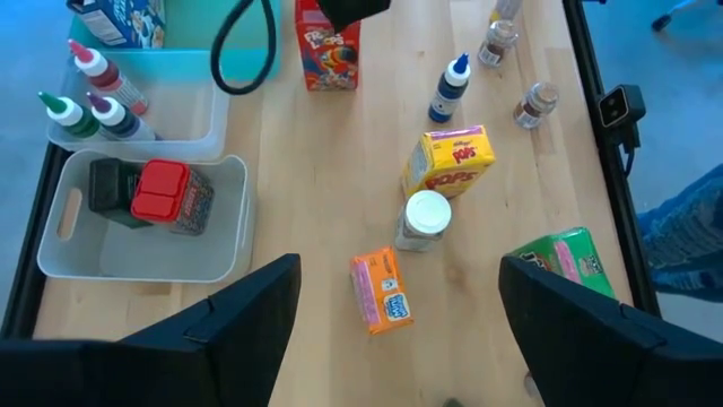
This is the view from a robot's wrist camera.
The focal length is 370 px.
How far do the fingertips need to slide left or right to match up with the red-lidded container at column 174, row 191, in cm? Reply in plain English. Lining my fingers up with the red-lidded container at column 174, row 191 takes a sideways move of 20.9 cm left.
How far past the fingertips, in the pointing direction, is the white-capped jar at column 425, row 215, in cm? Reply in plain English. The along-axis distance from the fingertips to the white-capped jar at column 425, row 215 works out to 23.9 cm.
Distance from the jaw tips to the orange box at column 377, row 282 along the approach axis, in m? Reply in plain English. The approach depth from the fingertips to the orange box at column 377, row 282 is about 0.183 m.
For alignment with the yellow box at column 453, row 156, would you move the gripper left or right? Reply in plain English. From the hand's current position, the yellow box at column 453, row 156 is to the right.
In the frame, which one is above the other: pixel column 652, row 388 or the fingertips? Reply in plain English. The fingertips appear above pixel column 652, row 388 in the frame.
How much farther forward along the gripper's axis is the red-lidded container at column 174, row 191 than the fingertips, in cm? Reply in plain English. Along the gripper's pointing direction, the red-lidded container at column 174, row 191 lies ahead of the fingertips by 26.4 cm.
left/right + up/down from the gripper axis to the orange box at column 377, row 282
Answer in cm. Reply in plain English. The alignment correction needed for the orange box at column 377, row 282 in the gripper's own frame is 0.1 cm right and 11.6 cm down.
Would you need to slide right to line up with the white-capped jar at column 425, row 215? Yep
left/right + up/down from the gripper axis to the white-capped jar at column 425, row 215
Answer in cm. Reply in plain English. Aligning the claw with the white-capped jar at column 425, row 215 in the gripper's own frame takes 4.8 cm right and 7.5 cm down.
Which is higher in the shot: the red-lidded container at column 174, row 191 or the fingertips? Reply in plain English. The red-lidded container at column 174, row 191 is higher in the shot.
